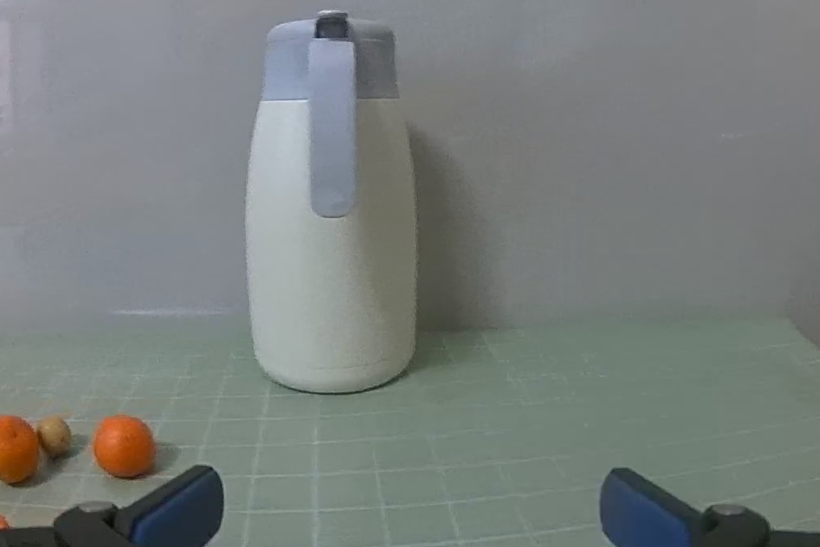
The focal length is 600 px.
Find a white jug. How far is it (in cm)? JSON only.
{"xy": [331, 177], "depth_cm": 33.2}
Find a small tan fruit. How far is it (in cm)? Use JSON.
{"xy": [54, 432], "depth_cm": 32.9}
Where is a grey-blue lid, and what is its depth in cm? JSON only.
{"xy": [287, 39], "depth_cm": 35.6}
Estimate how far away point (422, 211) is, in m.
0.52
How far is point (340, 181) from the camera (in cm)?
33.3
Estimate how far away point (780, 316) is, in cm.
60.4
